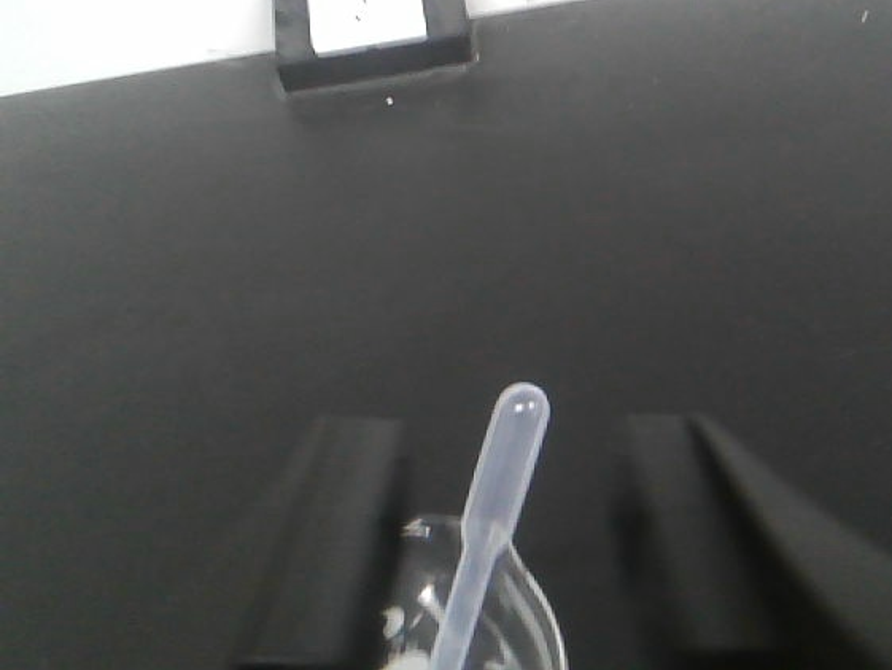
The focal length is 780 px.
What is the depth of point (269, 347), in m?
0.376
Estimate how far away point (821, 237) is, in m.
0.378
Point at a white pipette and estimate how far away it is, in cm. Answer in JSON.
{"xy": [511, 449], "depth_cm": 16.6}
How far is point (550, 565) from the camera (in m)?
0.267
